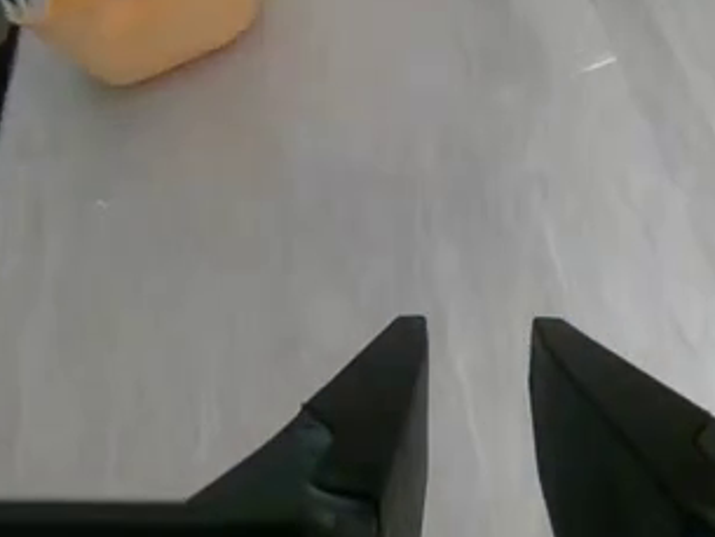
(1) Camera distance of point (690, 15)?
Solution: approx. 36.1 cm
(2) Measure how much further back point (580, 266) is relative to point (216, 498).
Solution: approx. 26.7 cm
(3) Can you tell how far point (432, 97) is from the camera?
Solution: approx. 40.2 cm
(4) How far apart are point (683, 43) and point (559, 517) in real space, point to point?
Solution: approx. 32.8 cm
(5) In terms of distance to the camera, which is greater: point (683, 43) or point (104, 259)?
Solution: point (104, 259)
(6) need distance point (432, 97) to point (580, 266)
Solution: approx. 13.0 cm
